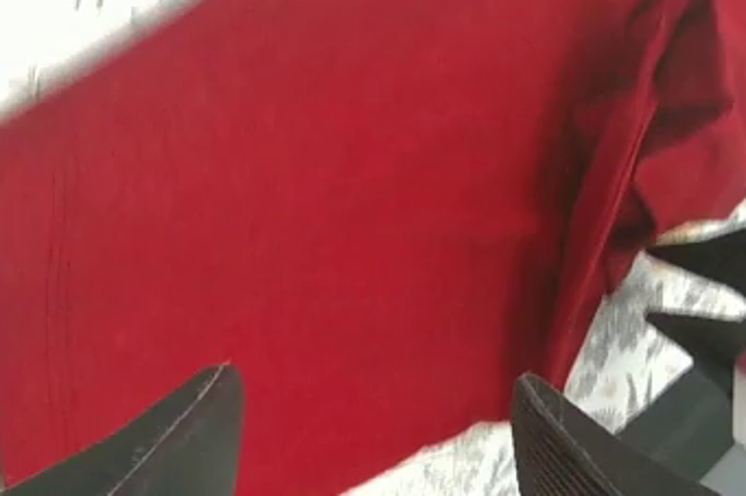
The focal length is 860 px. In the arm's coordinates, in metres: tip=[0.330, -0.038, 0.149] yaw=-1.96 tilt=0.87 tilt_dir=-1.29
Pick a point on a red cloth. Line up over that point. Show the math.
Red cloth: pixel (373, 180)
Where the gripper would land: (53, 220)
Gap right in the picture ≈ 0.119 m
Gap up in the picture ≈ -0.010 m (measured in the arm's xy plane; from this camera angle, the point appears above the landing spot)
Picture right, in the arm's axes = (cos(yaw), sin(yaw)) = (cos(-1.96), sin(-1.96)) = (-0.379, -0.925)
Picture up, in the arm's axes = (-sin(yaw), cos(yaw)) = (0.925, -0.379)
Move = gap right * picture right + gap up * picture up = 0.119 * (-0.379, -0.925) + (-0.010) * (0.925, -0.379) = (-0.054, -0.106) m
Target = tip + move = (0.330, -0.038) + (-0.054, -0.106) = (0.276, -0.144) m
Length of the move = sqrt((-0.054)^2 + (-0.106)^2) = 0.119 m
Lined up to begin with (within 0.02 m)? 0.119 >= 0.02, so no
